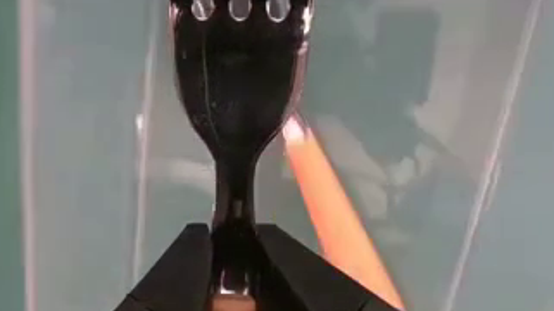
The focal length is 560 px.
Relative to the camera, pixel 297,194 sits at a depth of 20.7 centimetres.
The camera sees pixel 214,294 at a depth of 9.8 centimetres.
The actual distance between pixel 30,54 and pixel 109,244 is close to 8.2 centimetres.
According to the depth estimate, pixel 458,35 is 19.4 centimetres from the camera.
